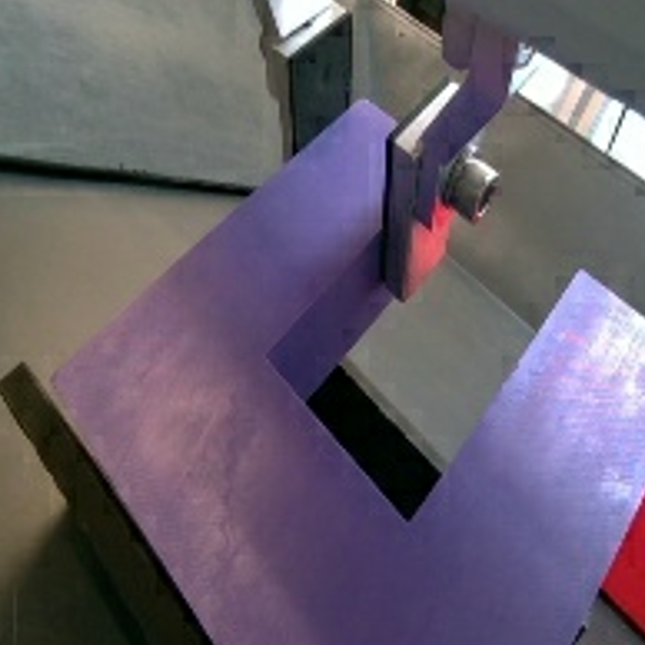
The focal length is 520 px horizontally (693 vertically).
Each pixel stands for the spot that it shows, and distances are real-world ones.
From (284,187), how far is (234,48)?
0.253 meters

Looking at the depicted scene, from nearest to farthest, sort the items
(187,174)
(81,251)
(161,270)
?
(81,251) < (161,270) < (187,174)

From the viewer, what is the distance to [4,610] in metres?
0.117

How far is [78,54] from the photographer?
0.282 metres

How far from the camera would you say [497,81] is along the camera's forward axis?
13.6cm

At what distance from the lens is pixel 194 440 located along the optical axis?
135 mm

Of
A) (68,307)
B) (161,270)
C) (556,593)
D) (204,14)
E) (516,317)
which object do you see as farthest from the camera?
(516,317)

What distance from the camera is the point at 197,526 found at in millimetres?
125

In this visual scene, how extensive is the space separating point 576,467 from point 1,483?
15.0 cm

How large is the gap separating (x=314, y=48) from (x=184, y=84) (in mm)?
196

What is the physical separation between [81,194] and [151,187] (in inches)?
2.10

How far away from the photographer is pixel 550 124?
0.528m

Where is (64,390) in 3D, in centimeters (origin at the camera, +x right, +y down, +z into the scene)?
(-7.0, 1.4, 14.2)

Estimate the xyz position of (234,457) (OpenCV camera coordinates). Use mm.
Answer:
(-23, 26, 134)

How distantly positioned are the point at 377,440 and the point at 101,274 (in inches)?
5.57

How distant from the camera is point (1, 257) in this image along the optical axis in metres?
0.202

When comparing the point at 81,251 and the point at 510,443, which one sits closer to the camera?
the point at 510,443

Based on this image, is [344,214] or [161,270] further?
[161,270]

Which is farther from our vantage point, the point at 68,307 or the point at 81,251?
the point at 81,251

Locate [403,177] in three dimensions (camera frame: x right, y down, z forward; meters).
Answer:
(0.024, -0.032, 0.152)

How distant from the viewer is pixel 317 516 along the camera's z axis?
0.127m

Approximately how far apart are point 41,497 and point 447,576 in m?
0.107

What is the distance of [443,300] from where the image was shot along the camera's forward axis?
446 millimetres
